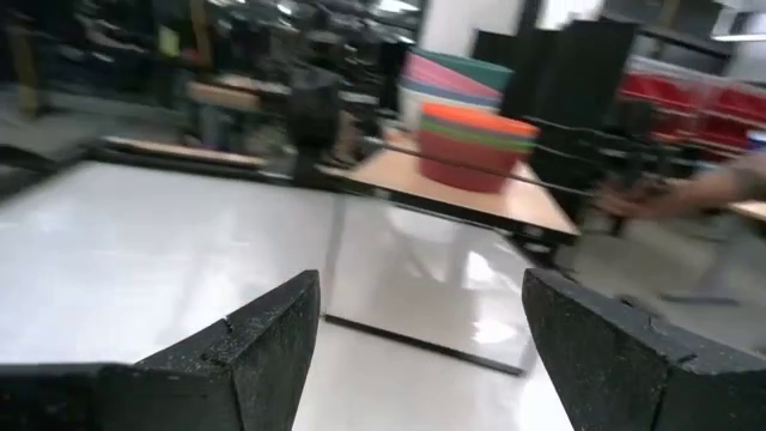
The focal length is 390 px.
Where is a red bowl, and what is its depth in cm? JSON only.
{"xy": [491, 159], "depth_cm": 36.1}
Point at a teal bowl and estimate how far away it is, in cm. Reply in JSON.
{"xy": [493, 76], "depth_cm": 54.3}
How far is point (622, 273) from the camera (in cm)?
305.4
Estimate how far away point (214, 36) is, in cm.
344.8
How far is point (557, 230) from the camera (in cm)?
33.9
